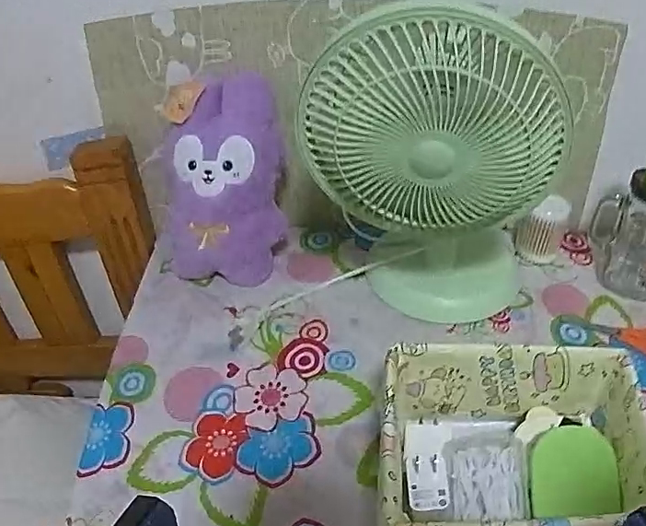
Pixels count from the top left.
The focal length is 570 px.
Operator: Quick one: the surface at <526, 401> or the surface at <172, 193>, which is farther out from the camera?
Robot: surface at <172, 193>
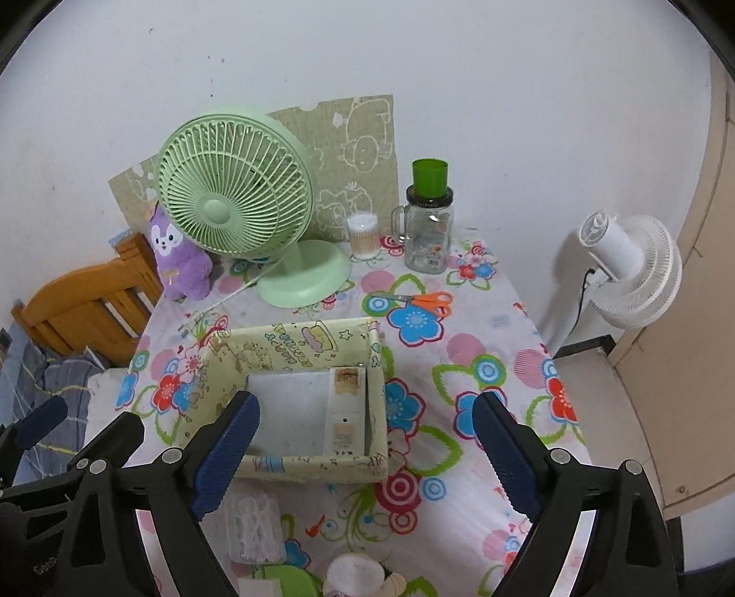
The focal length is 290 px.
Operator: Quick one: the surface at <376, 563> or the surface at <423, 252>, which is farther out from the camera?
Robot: surface at <423, 252>
